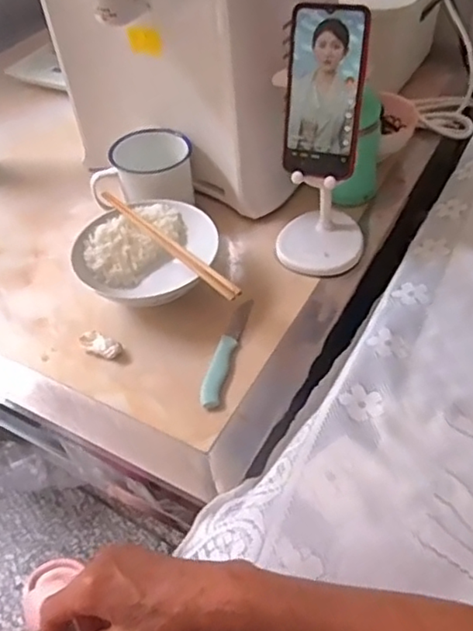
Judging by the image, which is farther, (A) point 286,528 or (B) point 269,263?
(B) point 269,263

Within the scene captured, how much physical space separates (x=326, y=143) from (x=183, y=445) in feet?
1.08

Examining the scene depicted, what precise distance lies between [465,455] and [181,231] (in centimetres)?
38.3

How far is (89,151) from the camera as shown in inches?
32.36

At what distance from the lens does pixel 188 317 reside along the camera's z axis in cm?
65.5

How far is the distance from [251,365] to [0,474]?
615 mm

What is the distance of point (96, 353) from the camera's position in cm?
62.1

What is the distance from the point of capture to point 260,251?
0.71 meters

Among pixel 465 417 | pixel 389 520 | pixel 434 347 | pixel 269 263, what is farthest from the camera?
pixel 269 263

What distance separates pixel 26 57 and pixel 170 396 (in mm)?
716

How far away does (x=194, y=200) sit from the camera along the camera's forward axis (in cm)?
76.6

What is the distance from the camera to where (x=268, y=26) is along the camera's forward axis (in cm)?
65.9

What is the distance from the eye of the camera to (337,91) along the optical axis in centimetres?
58.0

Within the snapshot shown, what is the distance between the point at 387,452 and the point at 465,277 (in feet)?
0.82

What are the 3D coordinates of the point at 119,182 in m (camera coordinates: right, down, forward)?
(-0.142, -0.160, 0.724)

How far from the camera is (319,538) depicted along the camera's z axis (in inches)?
17.44

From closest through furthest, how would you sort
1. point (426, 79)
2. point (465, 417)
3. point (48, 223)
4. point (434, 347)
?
point (465, 417) < point (434, 347) < point (48, 223) < point (426, 79)

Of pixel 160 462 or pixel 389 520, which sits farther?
pixel 160 462

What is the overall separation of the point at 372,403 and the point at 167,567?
228 mm

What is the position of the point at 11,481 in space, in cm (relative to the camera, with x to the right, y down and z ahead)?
(-37.0, 27.2, 101.1)

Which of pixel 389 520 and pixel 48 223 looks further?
pixel 48 223

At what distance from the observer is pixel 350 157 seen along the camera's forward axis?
0.60m

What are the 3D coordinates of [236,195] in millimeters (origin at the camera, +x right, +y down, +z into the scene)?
(0, -149, 742)
